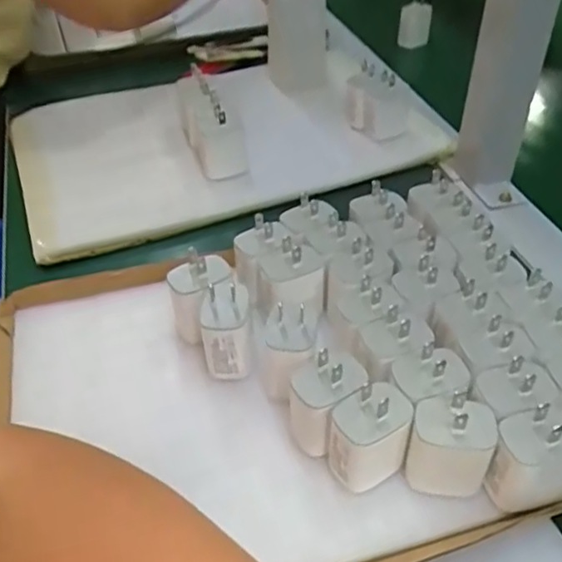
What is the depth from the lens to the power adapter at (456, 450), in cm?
32.8
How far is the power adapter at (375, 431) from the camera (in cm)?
33.2
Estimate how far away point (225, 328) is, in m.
0.38
